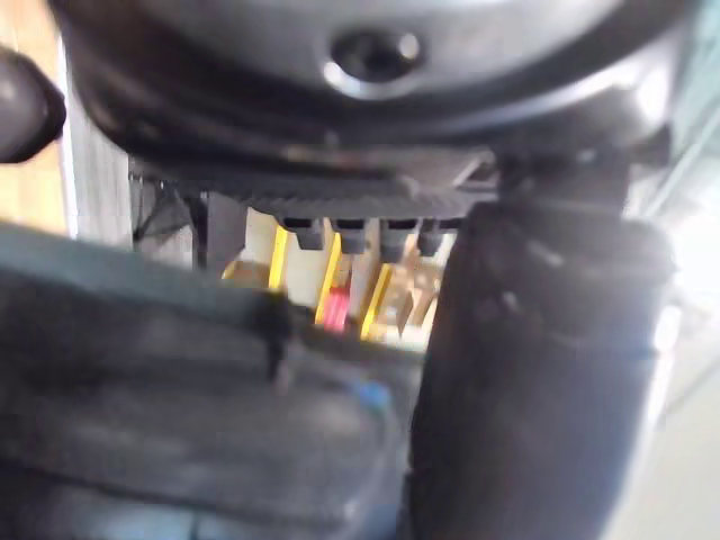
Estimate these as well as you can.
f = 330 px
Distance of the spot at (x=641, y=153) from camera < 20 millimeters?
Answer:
no
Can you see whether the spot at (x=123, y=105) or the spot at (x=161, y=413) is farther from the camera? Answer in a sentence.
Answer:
The farther one is the spot at (x=161, y=413).
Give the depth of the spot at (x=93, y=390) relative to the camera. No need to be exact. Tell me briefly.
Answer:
Somewhere near 83 millimeters.
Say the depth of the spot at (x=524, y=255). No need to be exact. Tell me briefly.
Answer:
Roughly 44 millimeters from the viewpoint.
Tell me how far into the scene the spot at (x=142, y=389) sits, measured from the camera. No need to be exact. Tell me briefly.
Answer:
About 87 millimeters from the camera.
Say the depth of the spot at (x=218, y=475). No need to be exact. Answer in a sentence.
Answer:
It's 84 millimeters away.
